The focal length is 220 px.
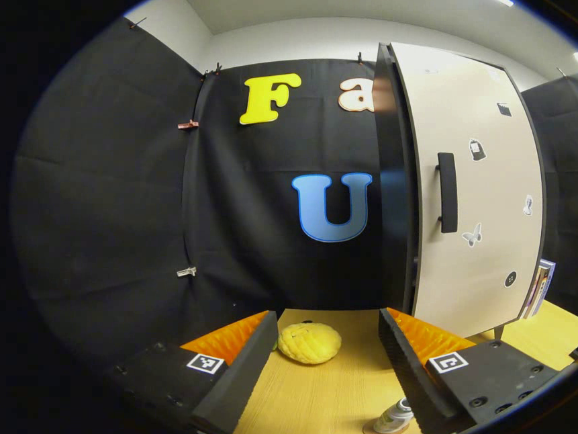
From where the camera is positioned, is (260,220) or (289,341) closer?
(289,341)

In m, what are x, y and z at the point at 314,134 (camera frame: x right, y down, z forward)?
(0.092, -0.375, 0.799)

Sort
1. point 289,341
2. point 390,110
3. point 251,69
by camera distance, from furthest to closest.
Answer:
point 251,69, point 289,341, point 390,110

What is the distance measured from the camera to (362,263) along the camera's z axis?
0.806 metres

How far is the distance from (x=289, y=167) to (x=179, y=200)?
482 millimetres

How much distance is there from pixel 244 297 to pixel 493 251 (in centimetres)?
94.9

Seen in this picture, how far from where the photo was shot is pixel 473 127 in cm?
26.4

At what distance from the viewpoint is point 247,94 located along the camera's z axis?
81.8 centimetres

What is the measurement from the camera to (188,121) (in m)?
0.808

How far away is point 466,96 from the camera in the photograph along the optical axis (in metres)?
0.257

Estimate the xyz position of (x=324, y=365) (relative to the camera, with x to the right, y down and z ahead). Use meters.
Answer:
(0.074, 0.474, 0.459)

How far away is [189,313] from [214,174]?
68.4 centimetres

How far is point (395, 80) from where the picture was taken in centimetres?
31.0

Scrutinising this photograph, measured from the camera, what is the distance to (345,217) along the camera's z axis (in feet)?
2.635

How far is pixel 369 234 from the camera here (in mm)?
792

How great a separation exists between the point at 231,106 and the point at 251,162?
33.1cm

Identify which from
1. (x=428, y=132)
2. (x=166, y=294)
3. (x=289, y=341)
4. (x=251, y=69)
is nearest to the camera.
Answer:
(x=428, y=132)

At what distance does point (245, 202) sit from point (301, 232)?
0.863 feet

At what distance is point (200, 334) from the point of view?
2.634ft

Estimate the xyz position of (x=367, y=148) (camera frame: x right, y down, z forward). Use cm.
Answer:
(30.5, -31.4, 77.1)

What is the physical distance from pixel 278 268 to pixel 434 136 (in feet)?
2.522

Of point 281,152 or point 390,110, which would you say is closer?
point 390,110
